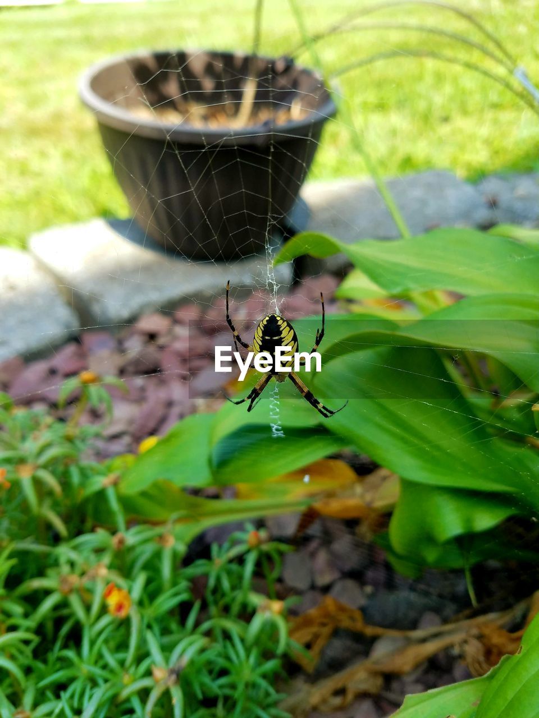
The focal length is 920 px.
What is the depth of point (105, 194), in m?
1.381
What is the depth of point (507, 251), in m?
0.832
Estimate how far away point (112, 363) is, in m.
1.142
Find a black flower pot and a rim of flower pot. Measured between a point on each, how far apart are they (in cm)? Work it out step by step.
Black flower pot: at (205, 156), depth ~ 107.2 cm
Rim of flower pot: at (186, 130), depth ~ 104.0 cm
Gap in the image plane ~ 3.0 cm
Depth gap = 107.2 - 104.0 = 3.2 cm
Total distance = sqrt(gap in the image plane**2 + depth gap**2) = sqrt(3.0**2 + 3.2**2) = 4.4 cm
